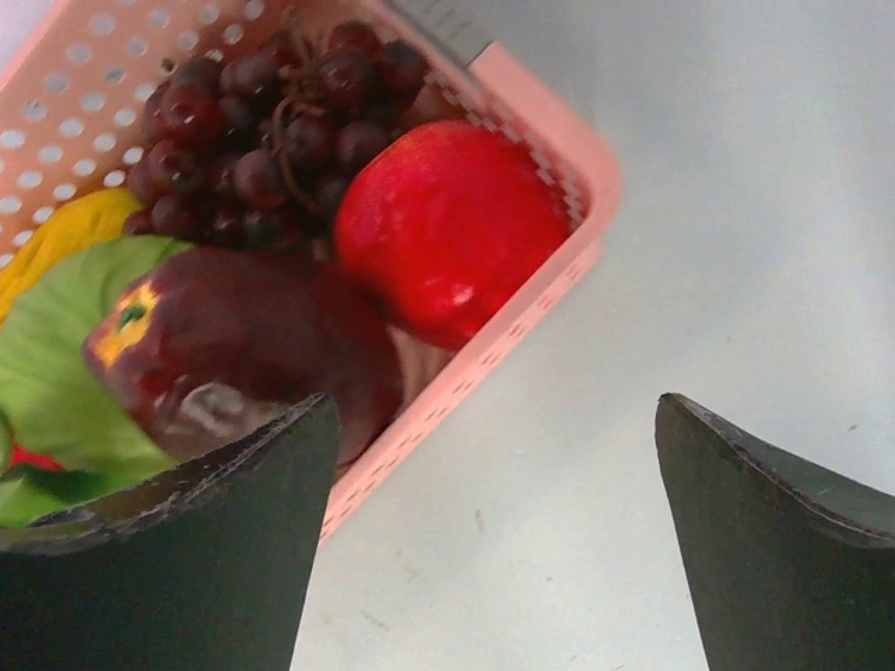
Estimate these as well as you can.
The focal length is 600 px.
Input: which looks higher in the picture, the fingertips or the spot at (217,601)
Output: In the picture, the fingertips appear higher than the spot at (217,601).
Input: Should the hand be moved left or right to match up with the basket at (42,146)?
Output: Left, that's it.
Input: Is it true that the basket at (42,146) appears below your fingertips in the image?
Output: No.
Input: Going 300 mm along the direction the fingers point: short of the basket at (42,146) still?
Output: no
